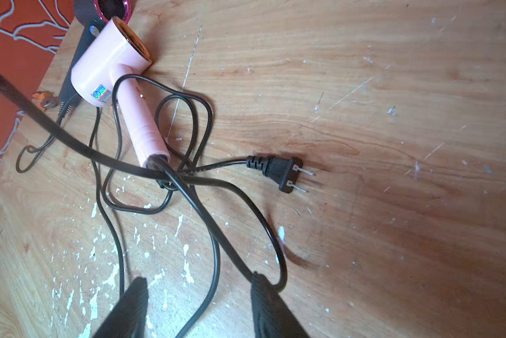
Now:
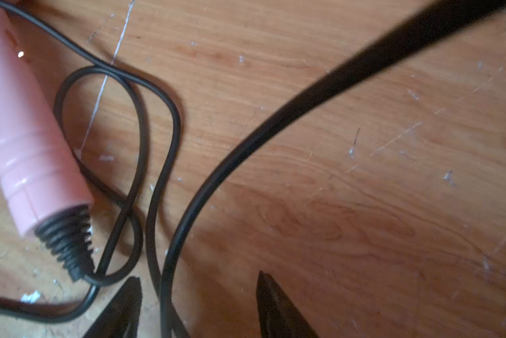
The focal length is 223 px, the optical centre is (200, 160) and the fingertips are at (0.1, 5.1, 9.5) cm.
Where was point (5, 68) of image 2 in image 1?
[136, 102]
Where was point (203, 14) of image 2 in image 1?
[228, 50]
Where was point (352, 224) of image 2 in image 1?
[312, 153]
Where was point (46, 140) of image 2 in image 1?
[150, 128]
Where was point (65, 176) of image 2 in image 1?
[157, 141]
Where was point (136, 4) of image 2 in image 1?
[193, 56]
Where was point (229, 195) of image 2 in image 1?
[238, 147]
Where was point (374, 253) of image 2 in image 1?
[327, 168]
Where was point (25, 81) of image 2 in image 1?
[143, 106]
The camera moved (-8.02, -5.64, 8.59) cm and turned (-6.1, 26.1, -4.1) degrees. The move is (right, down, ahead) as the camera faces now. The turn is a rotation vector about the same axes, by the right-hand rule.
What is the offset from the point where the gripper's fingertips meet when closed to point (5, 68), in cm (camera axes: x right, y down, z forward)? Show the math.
Same point in image 1: (136, 102)
Lens distortion: small, but non-square pixels can throw off triangulation
Estimated depth ~ 12.1 cm
Right of the camera ~ -10.6 cm
Down from the camera ~ -4.6 cm
From the fingertips = (right, down, depth) - fingertips = (-10.6, -4.6, 12.1) - (0.1, 5.1, 9.5) = (-10.7, -9.7, 2.6) cm
Between the fingers? no
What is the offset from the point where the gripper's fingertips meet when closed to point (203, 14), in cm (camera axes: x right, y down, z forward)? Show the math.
Same point in image 1: (228, 50)
Lens distortion: small
Without the rotation = (228, 50) rotated by (6.1, -26.1, 4.1) degrees = (132, 12)
Parallax in x = 132 - 203 = -71 px
Pixels from centre = 132 - 200 = -68 px
Depth = (focal length * move right - pixels from centre * move ahead) / parallax = (223 * (-8.02) - (-68) * 8.59) / (-71) = (-1788.46 - (-584.12)) / (-71) = -1204.34 / (-71) = 17.0 cm
Right of the camera ~ 0.2 cm
Down from the camera ~ -10.4 cm
From the fingertips = (right, down, depth) - fingertips = (0.2, -10.4, 17.0) - (0.1, 5.1, 9.5) = (0.1, -15.5, 7.5) cm
Between the fingers? no
